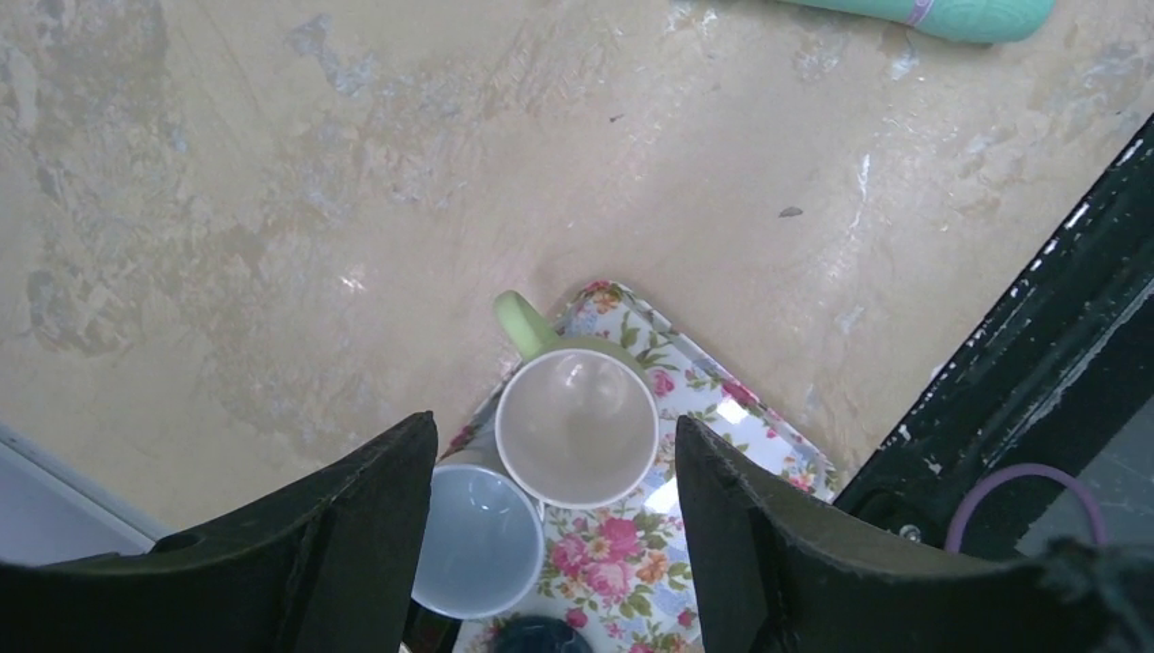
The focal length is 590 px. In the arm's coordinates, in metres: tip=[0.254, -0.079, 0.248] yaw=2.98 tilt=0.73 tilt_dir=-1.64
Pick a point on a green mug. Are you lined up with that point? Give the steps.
Green mug: pixel (574, 423)
Where the gripper would land if lowered vertically: (591, 350)
Error right in the image ≈ -0.010 m
Error up in the image ≈ -0.041 m
Image right, in the arm's axes = (cos(yaw), sin(yaw)) = (cos(2.98), sin(2.98)) = (-0.987, 0.161)
Image up, in the arm's axes = (-sin(yaw), cos(yaw)) = (-0.161, -0.987)
Move = error right × image right + error up × image up = -0.010 × (-0.987, 0.161) + (-0.041) × (-0.161, -0.987) = (0.016, 0.039) m
Goal = tip + move = (0.254, -0.079) + (0.016, 0.039) = (0.270, -0.040) m
Length of the move = √(0.016² + 0.039²) = 0.042 m
Lined up (within 0.02 m)? 0.042 ≥ 0.02, so no
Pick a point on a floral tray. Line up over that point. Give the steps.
Floral tray: pixel (721, 395)
Where the gripper would land if lowered vertically: (591, 350)
Error right in the image ≈ 0.079 m
Error up in the image ≈ -0.042 m
Image right, in the arm's axes = (cos(yaw), sin(yaw)) = (cos(2.98), sin(2.98)) = (-0.987, 0.161)
Image up, in the arm's axes = (-sin(yaw), cos(yaw)) = (-0.161, -0.987)
Move = error right × image right + error up × image up = 0.079 × (-0.987, 0.161) + (-0.042) × (-0.161, -0.987) = (-0.071, 0.054) m
Goal = tip + move = (0.254, -0.079) + (-0.071, 0.054) = (0.183, -0.025) m
Length of the move = √((-0.071)² + 0.054²) = 0.089 m
Lined up to begin with (within 0.02 m)? 0.089 ≥ 0.02, so no
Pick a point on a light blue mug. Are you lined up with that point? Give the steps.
Light blue mug: pixel (478, 538)
Where the gripper would land if lowered vertically: (591, 350)
Error right in the image ≈ -0.063 m
Error up in the image ≈ -0.109 m
Image right, in the arm's axes = (cos(yaw), sin(yaw)) = (cos(2.98), sin(2.98)) = (-0.987, 0.161)
Image up, in the arm's axes = (-sin(yaw), cos(yaw)) = (-0.161, -0.987)
Move = error right × image right + error up × image up = -0.063 × (-0.987, 0.161) + (-0.109) × (-0.161, -0.987) = (0.080, 0.097) m
Goal = tip + move = (0.254, -0.079) + (0.080, 0.097) = (0.334, 0.018) m
Length of the move = √(0.080² + 0.097²) = 0.126 m
Lined up (within 0.02 m)? 0.126 ≥ 0.02, so no
